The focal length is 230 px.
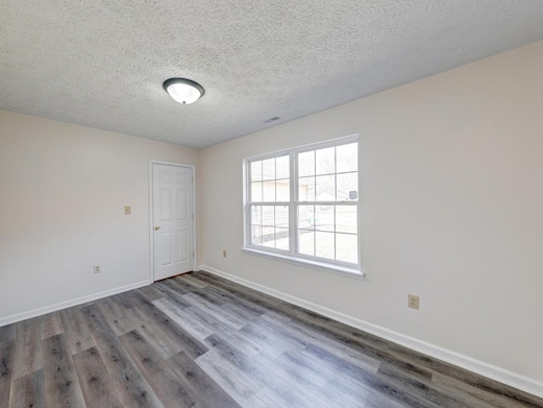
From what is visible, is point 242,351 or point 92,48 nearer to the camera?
point 92,48

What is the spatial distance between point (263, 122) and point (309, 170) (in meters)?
0.86

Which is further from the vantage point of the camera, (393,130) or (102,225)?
(102,225)

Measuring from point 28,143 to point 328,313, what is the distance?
393 cm

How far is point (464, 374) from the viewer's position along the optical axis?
1873mm

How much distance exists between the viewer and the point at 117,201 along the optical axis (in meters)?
3.20

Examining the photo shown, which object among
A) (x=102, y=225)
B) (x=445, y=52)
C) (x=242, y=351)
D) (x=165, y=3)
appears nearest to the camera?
(x=165, y=3)

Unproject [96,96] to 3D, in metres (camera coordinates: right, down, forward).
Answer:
(-1.70, -1.03, 2.11)

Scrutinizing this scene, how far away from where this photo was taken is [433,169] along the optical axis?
2054 mm

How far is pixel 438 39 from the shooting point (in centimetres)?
159

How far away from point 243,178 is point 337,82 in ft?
6.39

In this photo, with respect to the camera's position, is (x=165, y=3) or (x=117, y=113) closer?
(x=165, y=3)

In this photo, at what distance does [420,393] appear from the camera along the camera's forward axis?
167cm

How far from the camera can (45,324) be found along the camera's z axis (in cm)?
233

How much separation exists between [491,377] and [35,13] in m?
3.75

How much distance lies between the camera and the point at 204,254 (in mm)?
4252

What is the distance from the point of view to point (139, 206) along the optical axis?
344cm

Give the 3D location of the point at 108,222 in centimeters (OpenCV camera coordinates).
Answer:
(-231, 26, 312)

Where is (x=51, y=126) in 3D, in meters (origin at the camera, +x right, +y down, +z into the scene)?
(-2.69, -0.94, 2.62)

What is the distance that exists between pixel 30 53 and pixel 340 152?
2.73m

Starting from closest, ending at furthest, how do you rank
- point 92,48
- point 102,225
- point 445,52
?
point 92,48, point 445,52, point 102,225

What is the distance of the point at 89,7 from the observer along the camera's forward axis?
1164 millimetres

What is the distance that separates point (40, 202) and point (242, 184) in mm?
2529
